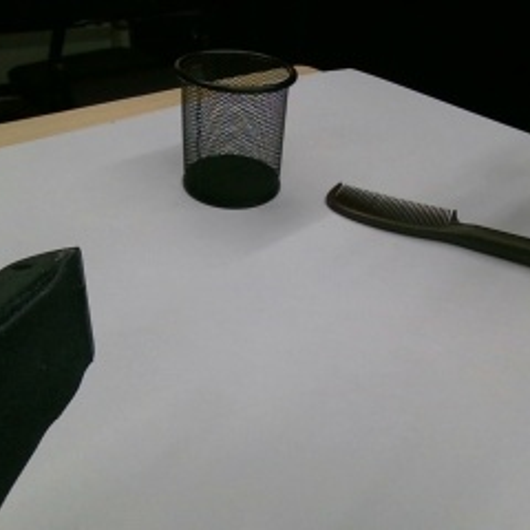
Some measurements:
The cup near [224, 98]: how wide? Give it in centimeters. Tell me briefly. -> In reality, the cup near [224, 98] is 7.5 cm wide.
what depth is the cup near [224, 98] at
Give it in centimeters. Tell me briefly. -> The cup near [224, 98] sits 32.8 cm from the camera.
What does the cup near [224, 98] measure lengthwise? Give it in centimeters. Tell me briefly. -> The span of the cup near [224, 98] along its longest direction is 12.6 cm.
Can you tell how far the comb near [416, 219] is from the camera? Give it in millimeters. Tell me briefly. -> Seen from the camera, the comb near [416, 219] lies at a depth of 388 mm.
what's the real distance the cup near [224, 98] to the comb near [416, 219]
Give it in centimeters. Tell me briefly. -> The straight-line distance between the cup near [224, 98] and the comb near [416, 219] is 17.7 cm.
